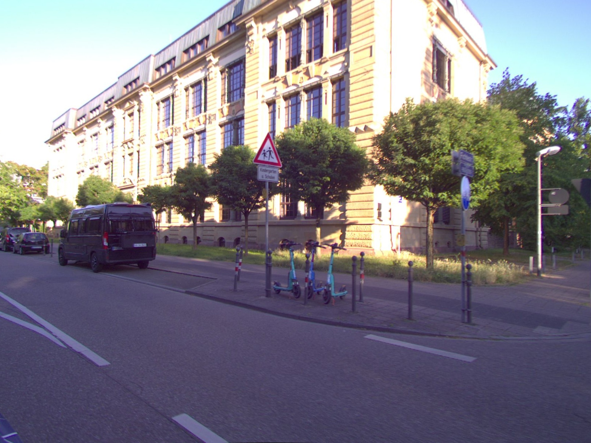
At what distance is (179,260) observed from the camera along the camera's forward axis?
2116 centimetres

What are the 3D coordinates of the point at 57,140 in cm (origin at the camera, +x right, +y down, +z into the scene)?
(-3838, -1266, 5698)

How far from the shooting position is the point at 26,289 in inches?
378

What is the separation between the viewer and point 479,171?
10589 mm

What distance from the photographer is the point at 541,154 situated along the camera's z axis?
1418cm

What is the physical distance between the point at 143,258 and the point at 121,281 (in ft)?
5.47

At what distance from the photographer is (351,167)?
15.2m

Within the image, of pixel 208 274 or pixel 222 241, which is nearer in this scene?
pixel 208 274

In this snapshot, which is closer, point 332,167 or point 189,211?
point 332,167

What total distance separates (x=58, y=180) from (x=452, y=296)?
65.0 m

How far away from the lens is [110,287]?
10616mm

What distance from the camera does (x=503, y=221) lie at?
79.9 ft

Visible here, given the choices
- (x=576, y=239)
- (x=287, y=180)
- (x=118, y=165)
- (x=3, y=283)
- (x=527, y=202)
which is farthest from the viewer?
(x=118, y=165)

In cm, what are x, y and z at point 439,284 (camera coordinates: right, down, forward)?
(436, 186, 1150)

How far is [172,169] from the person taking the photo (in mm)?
41244

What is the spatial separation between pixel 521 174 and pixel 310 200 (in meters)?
7.29

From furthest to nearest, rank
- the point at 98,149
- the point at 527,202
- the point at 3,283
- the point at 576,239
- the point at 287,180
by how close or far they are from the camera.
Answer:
the point at 98,149 → the point at 576,239 → the point at 527,202 → the point at 287,180 → the point at 3,283

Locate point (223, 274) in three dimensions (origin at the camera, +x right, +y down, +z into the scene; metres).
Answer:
(-2.79, 2.00, 14.09)

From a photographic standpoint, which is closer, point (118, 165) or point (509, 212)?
point (509, 212)

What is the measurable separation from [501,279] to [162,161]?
1433 inches

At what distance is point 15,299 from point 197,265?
1007cm

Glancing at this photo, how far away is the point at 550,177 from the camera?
20.2 m

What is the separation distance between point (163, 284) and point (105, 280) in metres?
2.76
